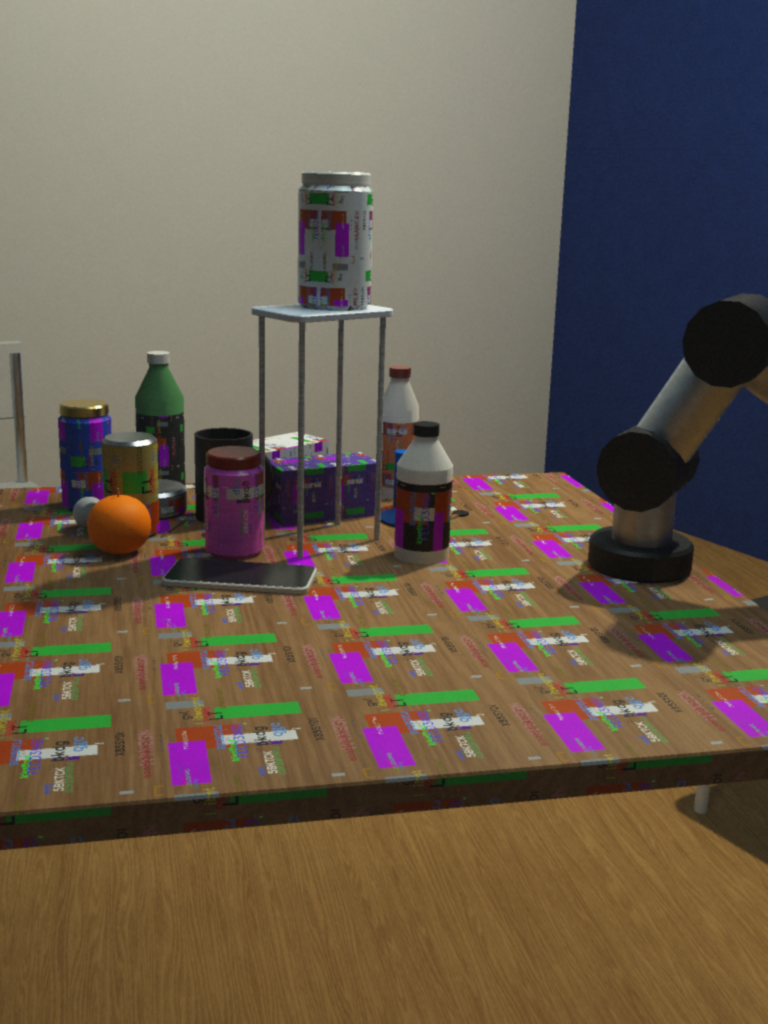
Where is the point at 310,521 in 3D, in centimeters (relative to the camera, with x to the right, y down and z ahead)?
(-9.5, 1.2, 151.3)

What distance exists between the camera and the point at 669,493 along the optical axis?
128.9 cm

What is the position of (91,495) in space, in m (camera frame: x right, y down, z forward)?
(-0.379, -0.021, 1.515)

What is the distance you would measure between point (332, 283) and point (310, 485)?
286 mm

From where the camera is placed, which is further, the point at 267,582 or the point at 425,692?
the point at 267,582

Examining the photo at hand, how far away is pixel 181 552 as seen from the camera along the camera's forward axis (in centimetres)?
138.3

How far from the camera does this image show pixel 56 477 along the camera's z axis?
12.993 ft

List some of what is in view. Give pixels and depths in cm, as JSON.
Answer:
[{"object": "bottle", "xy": [423, 499], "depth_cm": 134.5}]

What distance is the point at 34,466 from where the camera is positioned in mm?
3909

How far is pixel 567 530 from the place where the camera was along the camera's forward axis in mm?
1514

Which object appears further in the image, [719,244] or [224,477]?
[719,244]

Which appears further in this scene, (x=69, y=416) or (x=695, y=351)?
(x=69, y=416)

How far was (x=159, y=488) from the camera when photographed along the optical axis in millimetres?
1522

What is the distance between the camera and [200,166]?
13.023 ft

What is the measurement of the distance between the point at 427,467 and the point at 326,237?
283 mm

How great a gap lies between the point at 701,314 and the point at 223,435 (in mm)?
633

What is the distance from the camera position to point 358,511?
5.051 feet

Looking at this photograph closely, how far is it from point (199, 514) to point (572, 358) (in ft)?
12.012
